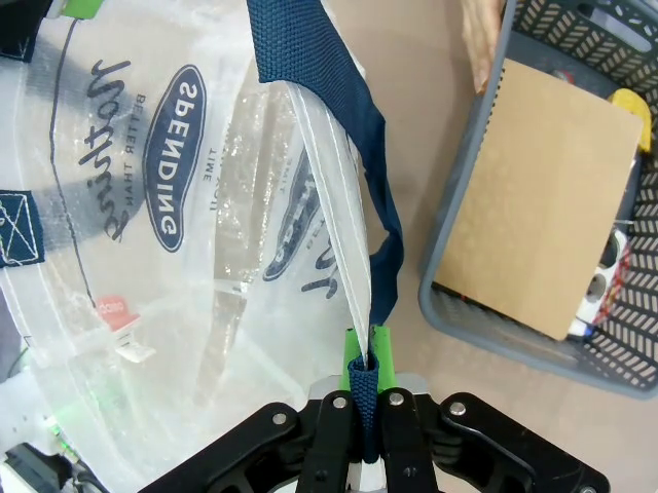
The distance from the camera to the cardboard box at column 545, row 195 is 0.273 meters.
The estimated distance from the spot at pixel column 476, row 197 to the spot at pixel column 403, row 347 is 0.154 meters.
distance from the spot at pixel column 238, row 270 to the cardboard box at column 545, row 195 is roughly 0.280 meters
